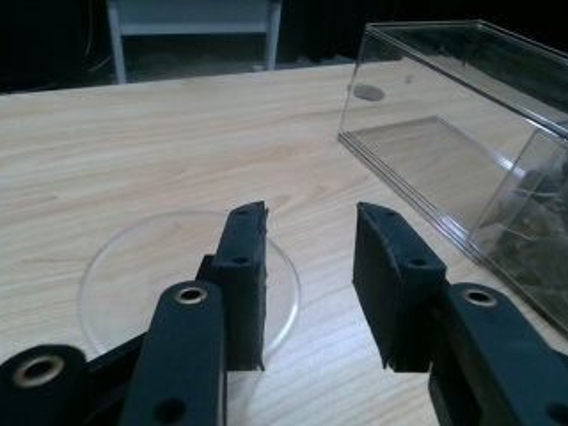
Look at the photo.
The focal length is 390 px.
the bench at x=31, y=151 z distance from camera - 311 mm
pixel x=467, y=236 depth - 289 mm
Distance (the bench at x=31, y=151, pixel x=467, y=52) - 425 mm
